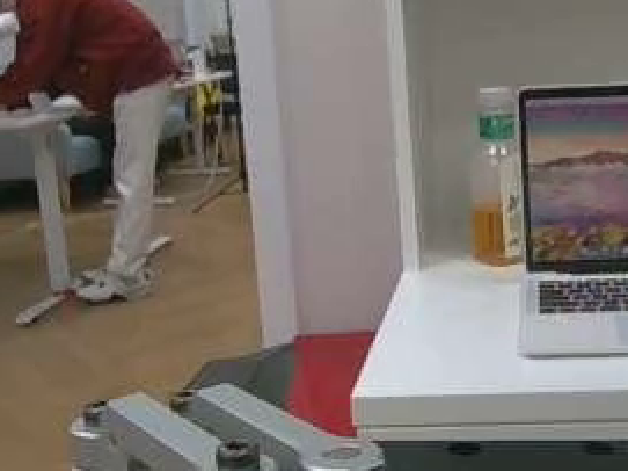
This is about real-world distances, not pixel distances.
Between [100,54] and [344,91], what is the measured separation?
238.0 centimetres

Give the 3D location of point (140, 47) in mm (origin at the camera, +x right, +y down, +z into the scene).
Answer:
(-634, -701, 3479)

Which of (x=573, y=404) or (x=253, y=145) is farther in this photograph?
(x=253, y=145)

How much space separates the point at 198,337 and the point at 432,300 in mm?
2337

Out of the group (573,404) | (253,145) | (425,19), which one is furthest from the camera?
(253,145)

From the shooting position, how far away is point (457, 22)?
3.931ft

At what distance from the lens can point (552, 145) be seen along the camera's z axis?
0.90 m

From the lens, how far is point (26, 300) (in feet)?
12.59

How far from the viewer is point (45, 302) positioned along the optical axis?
3642 millimetres

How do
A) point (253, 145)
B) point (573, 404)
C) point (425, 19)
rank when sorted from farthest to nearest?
point (253, 145), point (425, 19), point (573, 404)

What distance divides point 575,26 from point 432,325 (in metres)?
0.52

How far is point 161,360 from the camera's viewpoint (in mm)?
3055

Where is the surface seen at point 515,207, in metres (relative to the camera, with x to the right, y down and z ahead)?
(0.230, -0.031, 1.025)

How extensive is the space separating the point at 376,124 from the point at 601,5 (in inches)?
13.67

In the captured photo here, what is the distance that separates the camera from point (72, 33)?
3.45m

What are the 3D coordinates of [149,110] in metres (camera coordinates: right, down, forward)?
(-0.603, -0.473, 3.522)

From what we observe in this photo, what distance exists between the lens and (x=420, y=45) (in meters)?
1.13

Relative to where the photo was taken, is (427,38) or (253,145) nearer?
(427,38)

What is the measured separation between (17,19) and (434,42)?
256.2 centimetres

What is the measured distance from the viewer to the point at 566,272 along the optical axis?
950mm

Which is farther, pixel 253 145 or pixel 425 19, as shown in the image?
pixel 253 145

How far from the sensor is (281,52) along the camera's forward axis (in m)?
1.27

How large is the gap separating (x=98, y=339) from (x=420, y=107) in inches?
94.15
